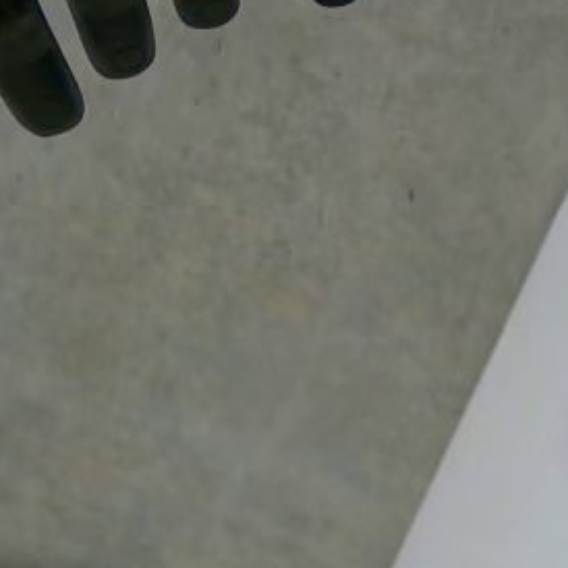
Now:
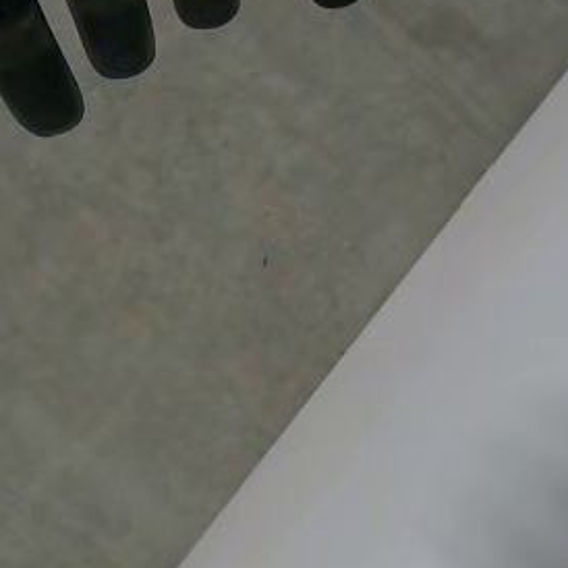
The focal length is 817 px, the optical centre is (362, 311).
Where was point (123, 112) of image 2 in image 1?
[218, 68]
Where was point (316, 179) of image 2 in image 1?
[448, 86]
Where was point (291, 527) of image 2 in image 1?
[531, 491]
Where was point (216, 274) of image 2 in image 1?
[362, 224]
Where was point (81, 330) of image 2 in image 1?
[231, 322]
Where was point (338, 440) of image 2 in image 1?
[559, 376]
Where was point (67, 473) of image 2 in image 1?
[254, 481]
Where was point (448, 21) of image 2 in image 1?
out of view
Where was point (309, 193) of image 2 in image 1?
[445, 105]
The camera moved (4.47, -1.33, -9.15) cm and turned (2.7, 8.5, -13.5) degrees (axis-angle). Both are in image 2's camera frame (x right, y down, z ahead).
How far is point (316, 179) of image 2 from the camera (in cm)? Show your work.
Match in image 1: (448, 86)
Lens distortion: small
With the camera's turn undone = (448, 86) rotated by (-2.7, -8.5, 13.5) degrees = (372, 140)
Disparity in x = 372 - 316 = 56 px
Pixels from centre = 372 - 362 = 10 px
Depth = (focal length * move right - pixels from centre * move ahead) / disparity = (817 * 4.47 - 10 * (-9.15)) / 56 = (3651.99 - (-91.5)) / 56 = 3743.49 / 56 = 66.8 cm
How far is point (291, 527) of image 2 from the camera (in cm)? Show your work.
Match in image 1: (531, 491)
Lens distortion: small
With the camera's turn undone = (531, 491) rotated by (-2.7, -8.5, 13.5) degrees = (359, 549)
Disparity in x = 359 - 291 = 68 px
Pixels from centre = 359 - 362 = -3 px
Depth = (focal length * move right - pixels from centre * move ahead) / disparity = (817 * 4.47 - (-3) * (-9.15)) / 68 = (3651.99 - 27.45) / 68 = 3624.54 / 68 = 53.3 cm
